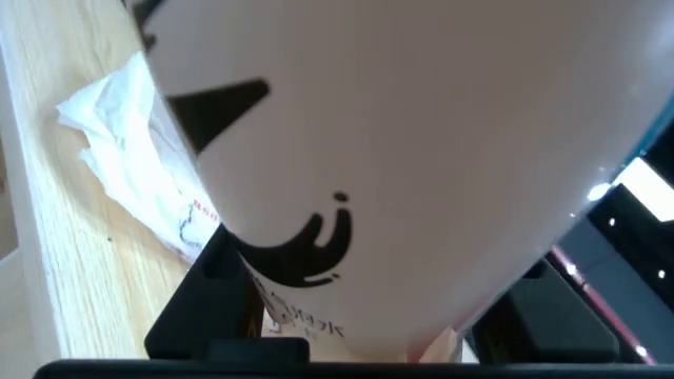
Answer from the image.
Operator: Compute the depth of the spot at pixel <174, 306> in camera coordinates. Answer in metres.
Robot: 0.072
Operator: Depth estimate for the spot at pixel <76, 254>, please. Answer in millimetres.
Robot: 260
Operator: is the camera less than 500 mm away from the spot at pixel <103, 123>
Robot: yes
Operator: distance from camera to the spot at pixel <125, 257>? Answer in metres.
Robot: 0.294
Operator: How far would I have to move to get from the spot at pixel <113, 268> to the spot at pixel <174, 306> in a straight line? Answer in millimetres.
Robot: 257
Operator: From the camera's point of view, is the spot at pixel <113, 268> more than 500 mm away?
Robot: no
